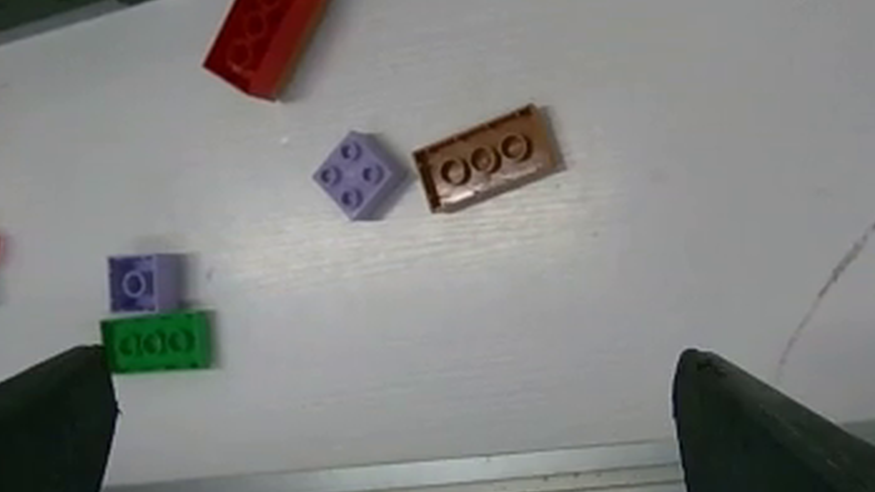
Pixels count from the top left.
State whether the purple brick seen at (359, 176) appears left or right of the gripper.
Left.
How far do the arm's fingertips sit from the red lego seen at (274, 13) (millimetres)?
367 mm.
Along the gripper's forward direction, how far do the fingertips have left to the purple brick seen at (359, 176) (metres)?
0.253 m.
